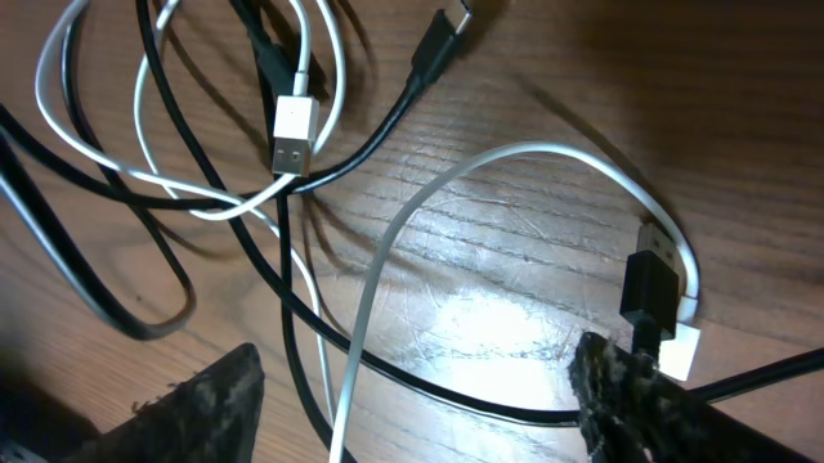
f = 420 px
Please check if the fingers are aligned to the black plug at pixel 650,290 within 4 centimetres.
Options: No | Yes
No
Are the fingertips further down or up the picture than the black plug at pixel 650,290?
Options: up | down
down
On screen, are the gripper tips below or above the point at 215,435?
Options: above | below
above
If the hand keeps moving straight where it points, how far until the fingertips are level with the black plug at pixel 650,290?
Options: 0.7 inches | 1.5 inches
0.7 inches
